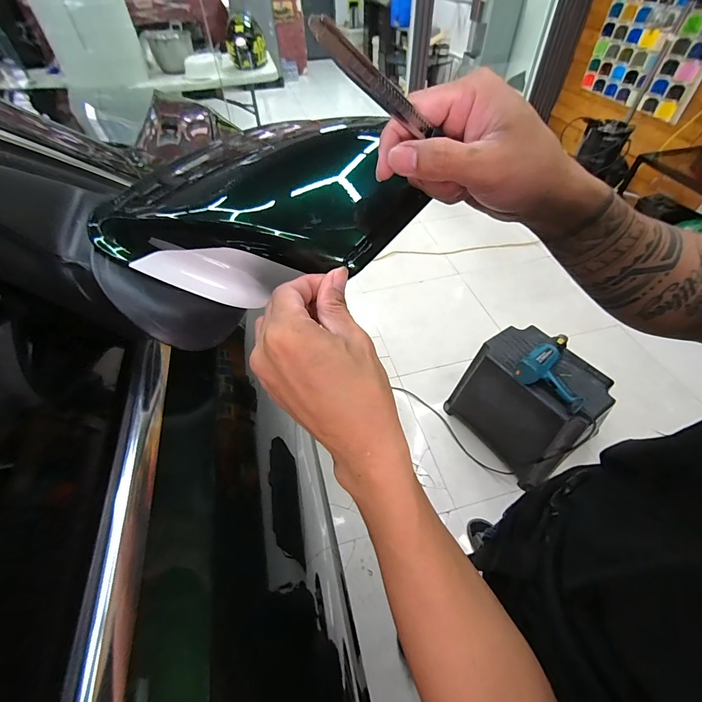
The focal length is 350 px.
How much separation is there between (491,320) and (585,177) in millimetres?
1687

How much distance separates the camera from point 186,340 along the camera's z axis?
270 millimetres

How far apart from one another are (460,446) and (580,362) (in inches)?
20.44

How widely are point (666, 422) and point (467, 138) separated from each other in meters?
1.737

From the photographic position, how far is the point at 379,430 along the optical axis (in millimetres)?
185

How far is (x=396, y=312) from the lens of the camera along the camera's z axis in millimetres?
1780

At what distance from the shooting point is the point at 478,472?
128.2cm

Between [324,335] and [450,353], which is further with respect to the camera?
[450,353]

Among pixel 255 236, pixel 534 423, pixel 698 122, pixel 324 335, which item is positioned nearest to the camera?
pixel 324 335

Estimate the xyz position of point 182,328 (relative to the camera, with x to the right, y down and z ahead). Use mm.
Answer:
(-131, -17, 269)

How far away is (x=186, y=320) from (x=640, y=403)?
179.8 centimetres

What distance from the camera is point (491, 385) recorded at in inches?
47.05

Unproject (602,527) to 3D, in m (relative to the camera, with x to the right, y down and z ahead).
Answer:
(0.198, 0.139, 0.273)

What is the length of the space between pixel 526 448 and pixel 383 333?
812mm

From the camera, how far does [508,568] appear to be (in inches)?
14.19

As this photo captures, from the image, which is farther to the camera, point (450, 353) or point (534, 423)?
point (450, 353)

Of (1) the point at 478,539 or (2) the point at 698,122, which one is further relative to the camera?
(2) the point at 698,122

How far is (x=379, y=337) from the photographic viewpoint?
5.659 feet

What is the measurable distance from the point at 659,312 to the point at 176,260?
380 mm

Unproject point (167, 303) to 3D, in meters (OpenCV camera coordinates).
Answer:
(-0.140, -0.036, 0.265)

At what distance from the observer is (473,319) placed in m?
1.799

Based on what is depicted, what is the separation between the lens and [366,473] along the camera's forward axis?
188 mm

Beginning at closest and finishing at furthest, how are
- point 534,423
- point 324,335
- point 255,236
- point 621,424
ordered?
1. point 324,335
2. point 255,236
3. point 534,423
4. point 621,424
